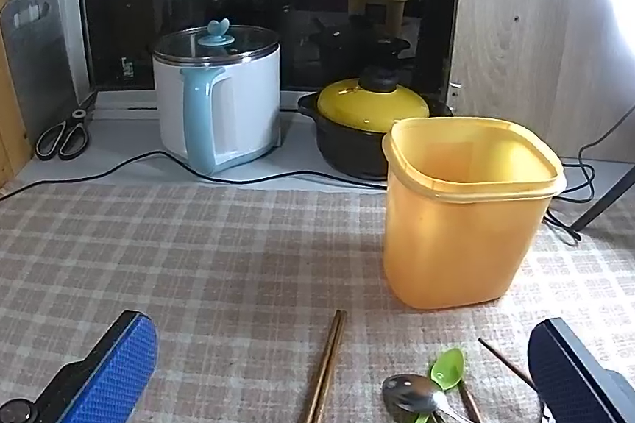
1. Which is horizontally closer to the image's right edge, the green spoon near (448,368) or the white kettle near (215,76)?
the green spoon
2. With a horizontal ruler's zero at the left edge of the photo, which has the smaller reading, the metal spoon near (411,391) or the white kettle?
the white kettle
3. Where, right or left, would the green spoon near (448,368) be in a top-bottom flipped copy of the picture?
right
